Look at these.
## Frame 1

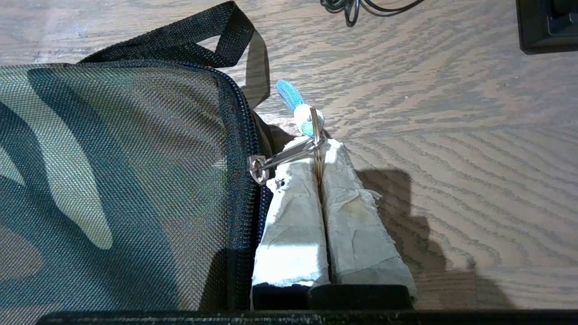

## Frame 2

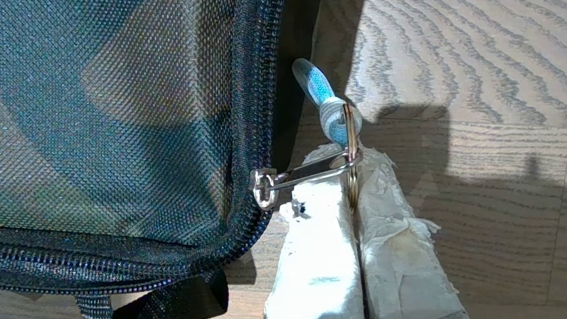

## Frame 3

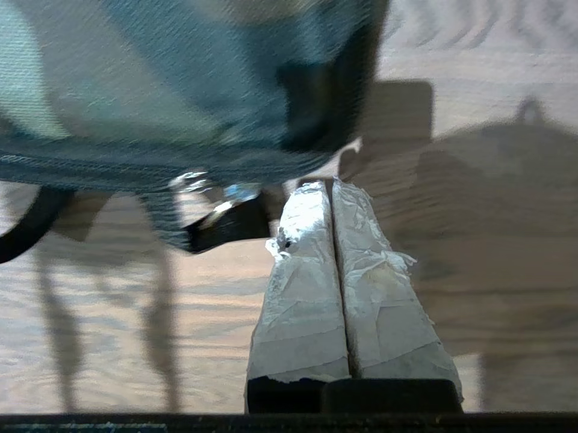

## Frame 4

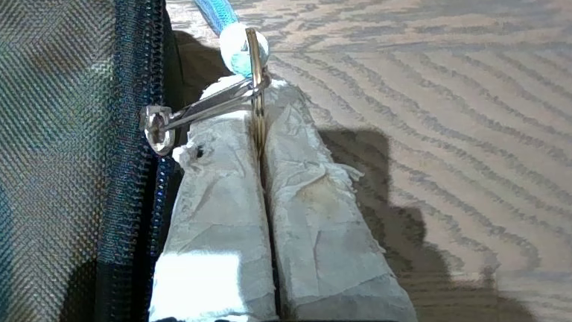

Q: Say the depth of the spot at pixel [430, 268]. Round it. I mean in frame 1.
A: 0.28 m
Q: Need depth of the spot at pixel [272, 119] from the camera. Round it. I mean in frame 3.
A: 0.12 m
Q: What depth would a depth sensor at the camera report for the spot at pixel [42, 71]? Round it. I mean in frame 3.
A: 0.12 m
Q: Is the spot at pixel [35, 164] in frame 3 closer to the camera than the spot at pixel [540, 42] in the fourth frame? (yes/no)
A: yes
